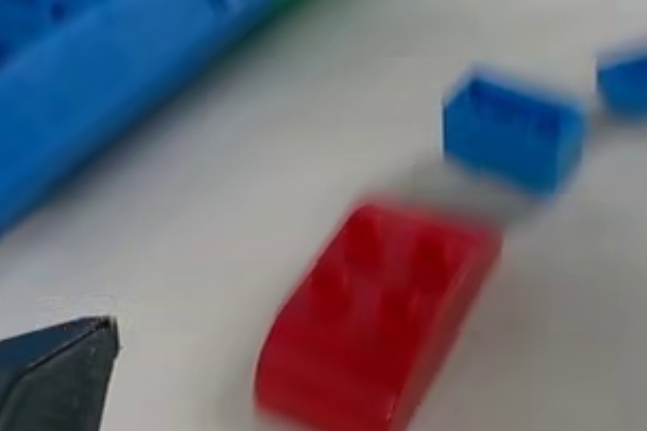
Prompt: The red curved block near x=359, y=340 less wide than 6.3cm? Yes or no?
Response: yes

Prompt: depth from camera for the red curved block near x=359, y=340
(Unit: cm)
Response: 17.5cm

